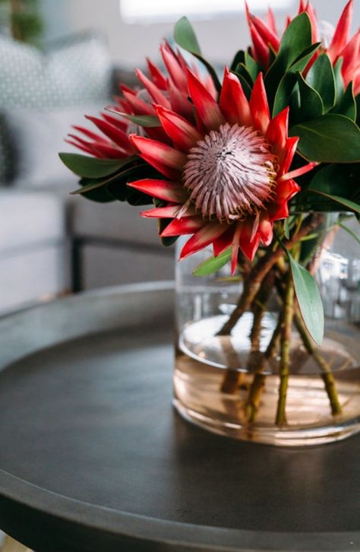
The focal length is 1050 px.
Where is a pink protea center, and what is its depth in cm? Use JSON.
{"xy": [230, 172], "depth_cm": 84.0}
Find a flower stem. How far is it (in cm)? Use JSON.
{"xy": [256, 285], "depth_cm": 102.3}
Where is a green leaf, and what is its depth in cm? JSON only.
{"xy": [307, 299], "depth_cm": 89.1}
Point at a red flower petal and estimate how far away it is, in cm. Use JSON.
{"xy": [260, 106], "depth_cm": 84.0}
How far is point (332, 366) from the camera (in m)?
1.023
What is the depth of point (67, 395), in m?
1.164
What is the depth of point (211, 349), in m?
1.037
